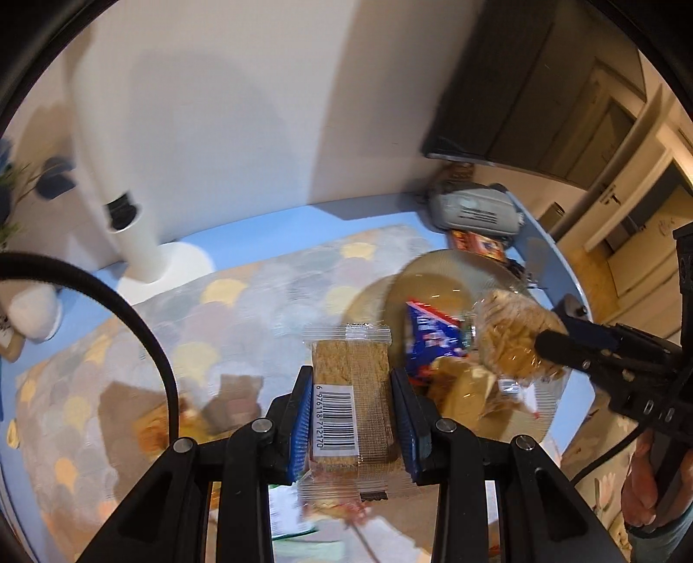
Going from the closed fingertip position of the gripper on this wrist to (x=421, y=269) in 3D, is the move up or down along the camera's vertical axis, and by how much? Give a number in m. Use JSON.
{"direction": "up", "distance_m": 0.078}

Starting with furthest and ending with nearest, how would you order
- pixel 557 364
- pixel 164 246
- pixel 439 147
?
pixel 164 246 → pixel 439 147 → pixel 557 364

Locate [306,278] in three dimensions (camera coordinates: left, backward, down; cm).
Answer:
(5.2, -33.3, -3.4)

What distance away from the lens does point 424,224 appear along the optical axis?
46.4 centimetres

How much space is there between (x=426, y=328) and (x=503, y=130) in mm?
311

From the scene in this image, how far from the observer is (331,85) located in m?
0.245

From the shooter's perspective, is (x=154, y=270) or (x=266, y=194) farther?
(x=266, y=194)

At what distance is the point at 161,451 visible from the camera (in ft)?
0.595

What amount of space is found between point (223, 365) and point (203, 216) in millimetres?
221

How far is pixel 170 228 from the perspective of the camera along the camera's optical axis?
315 millimetres

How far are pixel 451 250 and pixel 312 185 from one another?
234 millimetres

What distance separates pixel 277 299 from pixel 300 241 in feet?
0.369

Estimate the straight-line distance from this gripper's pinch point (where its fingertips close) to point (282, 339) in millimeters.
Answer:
181

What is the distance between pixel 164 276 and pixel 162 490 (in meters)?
0.322

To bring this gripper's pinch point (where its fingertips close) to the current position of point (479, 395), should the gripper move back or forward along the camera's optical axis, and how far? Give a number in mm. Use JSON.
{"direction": "forward", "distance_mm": 113}

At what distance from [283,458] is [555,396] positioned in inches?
13.73

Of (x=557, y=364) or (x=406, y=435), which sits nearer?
(x=406, y=435)

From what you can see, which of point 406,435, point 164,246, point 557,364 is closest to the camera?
point 406,435

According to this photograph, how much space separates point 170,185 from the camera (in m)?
0.260

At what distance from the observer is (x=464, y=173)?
46.4 cm

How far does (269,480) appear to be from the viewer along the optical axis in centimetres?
6.5

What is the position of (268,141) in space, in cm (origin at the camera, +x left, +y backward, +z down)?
(10.1, -28.5, -21.0)

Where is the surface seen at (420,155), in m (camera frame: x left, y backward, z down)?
(-0.132, -0.418, -0.271)

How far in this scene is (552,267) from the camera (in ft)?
1.443

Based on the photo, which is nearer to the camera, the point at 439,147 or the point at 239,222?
the point at 439,147

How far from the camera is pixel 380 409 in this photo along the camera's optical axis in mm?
102

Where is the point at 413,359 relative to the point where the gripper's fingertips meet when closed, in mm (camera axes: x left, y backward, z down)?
(-74, -159, 26)
